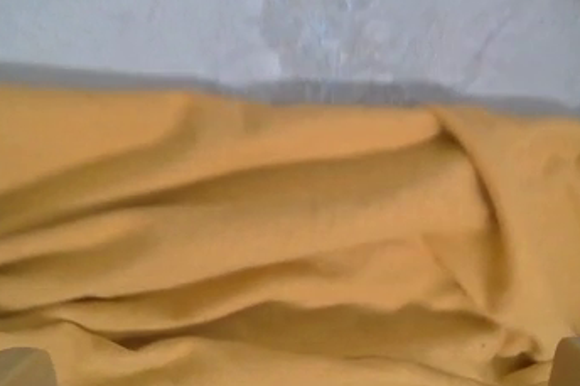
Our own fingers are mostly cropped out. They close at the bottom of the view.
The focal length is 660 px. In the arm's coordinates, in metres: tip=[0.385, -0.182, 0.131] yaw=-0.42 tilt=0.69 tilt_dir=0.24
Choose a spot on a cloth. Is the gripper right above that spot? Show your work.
Cloth: pixel (300, 312)
Spot straight below the gripper: (91, 239)
Gap right in the image ≈ 0.071 m
Gap up in the image ≈ -0.034 m
Image right, in the arm's axes = (cos(yaw), sin(yaw)) = (cos(-0.42), sin(-0.42)) = (0.913, -0.408)
Image up, in the arm's axes = (-sin(yaw), cos(yaw)) = (0.408, 0.913)
Move = gap right * image right + gap up * image up = 0.071 * (0.913, -0.408) + (-0.034) * (0.408, 0.913) = (0.051, -0.060) m
Target = tip + move = (0.385, -0.182) + (0.051, -0.060) = (0.436, -0.242) m
Length of the move = sqrt(0.051^2 + (-0.060)^2) = 0.079 m
Lined up (within 0.02 m)? 0.079 >= 0.02, so no
